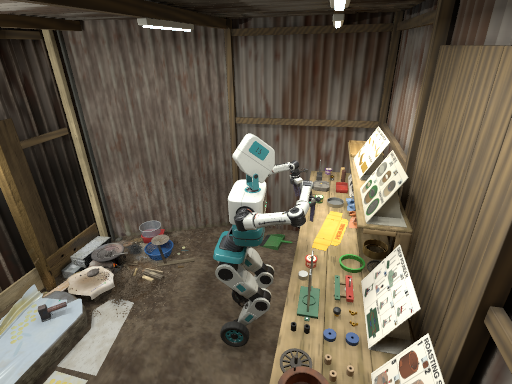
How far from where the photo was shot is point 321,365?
1232 mm

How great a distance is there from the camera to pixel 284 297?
2646 millimetres

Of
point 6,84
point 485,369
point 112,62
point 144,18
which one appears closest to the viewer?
point 485,369

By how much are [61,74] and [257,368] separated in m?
2.866

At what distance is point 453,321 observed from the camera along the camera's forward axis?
3.497 feet

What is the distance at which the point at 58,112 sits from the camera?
2827 millimetres

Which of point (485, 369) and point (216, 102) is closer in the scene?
point (485, 369)

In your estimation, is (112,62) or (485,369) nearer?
(485,369)

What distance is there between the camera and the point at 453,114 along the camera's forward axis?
1215 mm

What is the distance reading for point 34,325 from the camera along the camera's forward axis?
2.254 metres

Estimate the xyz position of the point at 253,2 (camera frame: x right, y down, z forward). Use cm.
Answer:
(-1.5, -111.1, 179.7)

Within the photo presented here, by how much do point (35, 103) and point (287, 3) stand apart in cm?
222.3

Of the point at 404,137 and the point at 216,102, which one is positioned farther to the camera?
the point at 216,102

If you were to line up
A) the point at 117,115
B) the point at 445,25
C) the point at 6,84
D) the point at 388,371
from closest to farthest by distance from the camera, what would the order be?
the point at 388,371 → the point at 445,25 → the point at 6,84 → the point at 117,115

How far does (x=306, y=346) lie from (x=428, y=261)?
2.141 feet

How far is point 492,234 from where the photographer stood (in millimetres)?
807

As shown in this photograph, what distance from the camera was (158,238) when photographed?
331.7 cm

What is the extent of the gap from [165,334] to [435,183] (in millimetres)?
2098

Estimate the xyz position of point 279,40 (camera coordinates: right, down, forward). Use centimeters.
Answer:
(21.3, -137.2, 277.5)

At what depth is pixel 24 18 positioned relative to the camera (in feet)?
7.026

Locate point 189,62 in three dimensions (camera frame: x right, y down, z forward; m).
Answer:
(-0.633, -1.233, 2.917)

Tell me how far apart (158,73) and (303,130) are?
1.499 metres

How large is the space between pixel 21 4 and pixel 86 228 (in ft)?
7.207
